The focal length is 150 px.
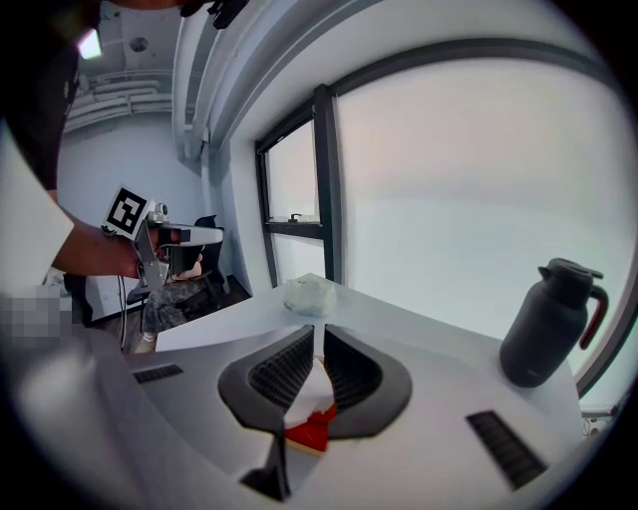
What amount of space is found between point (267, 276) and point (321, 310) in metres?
1.450

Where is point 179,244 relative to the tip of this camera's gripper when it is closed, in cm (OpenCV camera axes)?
(-20.7, -7.1, 7.9)

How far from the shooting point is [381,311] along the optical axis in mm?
377

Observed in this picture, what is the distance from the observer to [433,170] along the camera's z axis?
0.468 m

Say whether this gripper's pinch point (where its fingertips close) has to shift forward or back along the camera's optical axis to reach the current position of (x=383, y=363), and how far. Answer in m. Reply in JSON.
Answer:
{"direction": "back", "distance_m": 0.045}

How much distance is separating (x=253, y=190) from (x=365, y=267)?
1260mm

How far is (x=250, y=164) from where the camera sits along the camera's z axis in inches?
50.02

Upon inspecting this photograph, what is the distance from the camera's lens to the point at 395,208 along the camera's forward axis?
2.076ft

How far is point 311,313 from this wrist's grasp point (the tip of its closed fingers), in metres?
0.285

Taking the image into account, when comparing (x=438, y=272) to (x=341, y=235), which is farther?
(x=341, y=235)

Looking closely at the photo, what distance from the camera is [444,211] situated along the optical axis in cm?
48.5

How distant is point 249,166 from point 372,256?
1378mm

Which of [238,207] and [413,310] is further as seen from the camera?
[238,207]

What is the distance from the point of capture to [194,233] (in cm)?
20.0

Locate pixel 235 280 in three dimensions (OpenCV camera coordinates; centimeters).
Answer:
(-129.1, 38.3, 218.4)

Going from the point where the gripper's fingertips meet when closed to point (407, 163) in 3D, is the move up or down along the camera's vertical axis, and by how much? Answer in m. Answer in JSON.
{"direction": "up", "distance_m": 0.446}

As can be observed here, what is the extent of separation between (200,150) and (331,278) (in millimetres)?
2146

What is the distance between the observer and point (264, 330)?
13.31 inches

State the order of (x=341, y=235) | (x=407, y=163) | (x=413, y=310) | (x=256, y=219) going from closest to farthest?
(x=407, y=163)
(x=413, y=310)
(x=341, y=235)
(x=256, y=219)

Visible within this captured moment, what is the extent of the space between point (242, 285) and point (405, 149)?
6.980ft

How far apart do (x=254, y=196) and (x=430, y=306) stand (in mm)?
1626

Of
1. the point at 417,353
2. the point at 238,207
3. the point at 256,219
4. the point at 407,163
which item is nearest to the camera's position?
the point at 417,353

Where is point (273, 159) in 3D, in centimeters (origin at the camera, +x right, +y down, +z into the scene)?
(-39.6, -85.3, 118.2)

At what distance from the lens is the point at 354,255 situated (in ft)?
2.896

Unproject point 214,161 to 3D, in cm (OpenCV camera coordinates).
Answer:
(-129.9, -118.4, 150.2)

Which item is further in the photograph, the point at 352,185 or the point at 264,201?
the point at 264,201

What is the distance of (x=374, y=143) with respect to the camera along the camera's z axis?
599 mm
